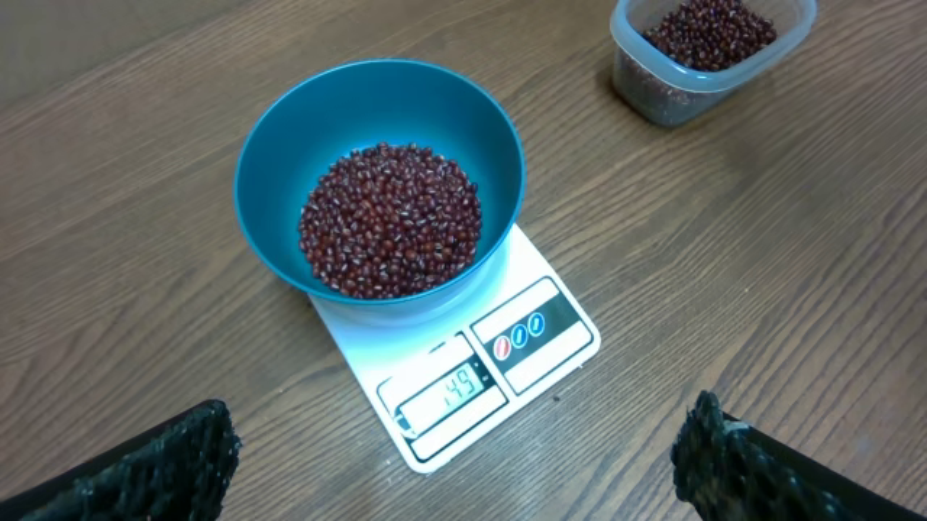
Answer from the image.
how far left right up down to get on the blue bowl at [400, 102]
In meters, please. 0.045 m left, 0.029 m up
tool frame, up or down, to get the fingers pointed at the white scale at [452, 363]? down
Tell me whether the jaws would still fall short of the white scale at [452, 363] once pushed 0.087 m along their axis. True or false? true
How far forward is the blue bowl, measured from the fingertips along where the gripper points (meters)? about 0.271 m
